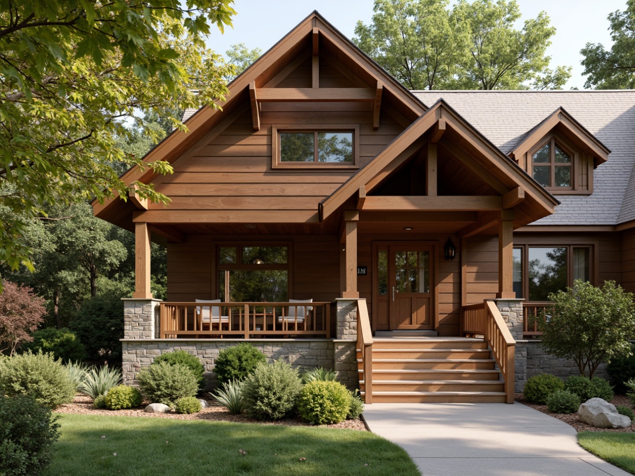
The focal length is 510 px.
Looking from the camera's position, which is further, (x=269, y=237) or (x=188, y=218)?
(x=269, y=237)

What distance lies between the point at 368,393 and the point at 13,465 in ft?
18.6

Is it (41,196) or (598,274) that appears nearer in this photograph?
(41,196)

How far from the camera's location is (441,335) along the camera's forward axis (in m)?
12.9

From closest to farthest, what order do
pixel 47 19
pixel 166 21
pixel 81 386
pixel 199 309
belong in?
pixel 47 19 < pixel 166 21 < pixel 81 386 < pixel 199 309

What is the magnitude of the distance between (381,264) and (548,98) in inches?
300

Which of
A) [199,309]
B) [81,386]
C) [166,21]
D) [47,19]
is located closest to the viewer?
[47,19]

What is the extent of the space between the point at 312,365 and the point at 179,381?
266cm

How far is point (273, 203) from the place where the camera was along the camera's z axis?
450 inches

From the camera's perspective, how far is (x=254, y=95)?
11257 millimetres

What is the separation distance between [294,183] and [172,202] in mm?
2729

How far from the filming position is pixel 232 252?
13.5 m

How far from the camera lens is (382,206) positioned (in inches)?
395

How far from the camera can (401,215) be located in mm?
10470

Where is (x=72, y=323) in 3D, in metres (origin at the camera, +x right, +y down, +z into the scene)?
(-6.67, 2.34, 13.95)

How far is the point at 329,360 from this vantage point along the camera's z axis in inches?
408

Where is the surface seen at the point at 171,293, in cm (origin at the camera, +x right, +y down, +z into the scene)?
(-374, 141, 1311)

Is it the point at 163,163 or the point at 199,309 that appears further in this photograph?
the point at 199,309

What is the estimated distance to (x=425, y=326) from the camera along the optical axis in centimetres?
1299

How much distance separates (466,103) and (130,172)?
32.8 feet

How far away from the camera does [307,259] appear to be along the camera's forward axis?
1327cm

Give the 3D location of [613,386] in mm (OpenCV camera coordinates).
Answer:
(5580, 2806, 9667)

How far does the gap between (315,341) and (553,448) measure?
5.12 m
